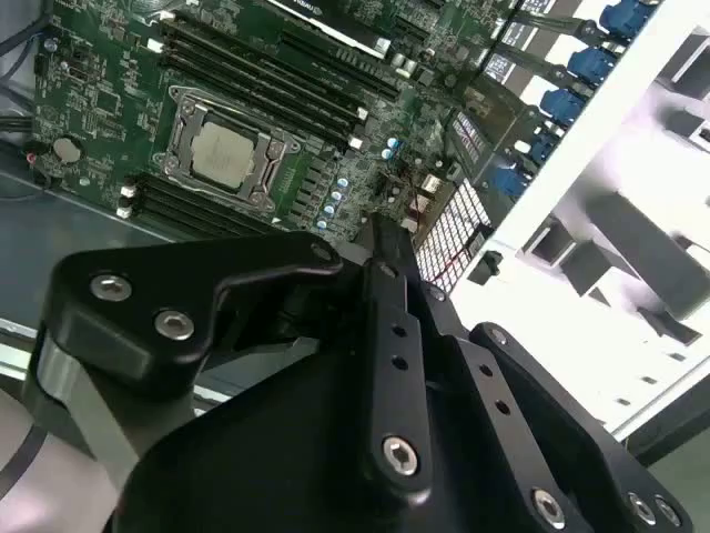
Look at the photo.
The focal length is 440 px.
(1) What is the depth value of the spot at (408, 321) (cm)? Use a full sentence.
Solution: Along the camera's viewing axis, the spot at (408, 321) is 10 cm out.
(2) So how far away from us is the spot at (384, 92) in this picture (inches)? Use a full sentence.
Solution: The spot at (384, 92) is at a depth of 12 in.
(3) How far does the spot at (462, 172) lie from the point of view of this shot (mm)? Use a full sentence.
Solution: The distance between the lens and the spot at (462, 172) is 310 mm.
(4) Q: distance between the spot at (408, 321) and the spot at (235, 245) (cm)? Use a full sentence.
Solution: The straight-line distance between the spot at (408, 321) and the spot at (235, 245) is 4 cm.
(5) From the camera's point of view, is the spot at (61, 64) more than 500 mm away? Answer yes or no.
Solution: No.
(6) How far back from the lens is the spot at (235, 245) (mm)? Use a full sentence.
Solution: Looking through the camera, the spot at (235, 245) is about 98 mm away.
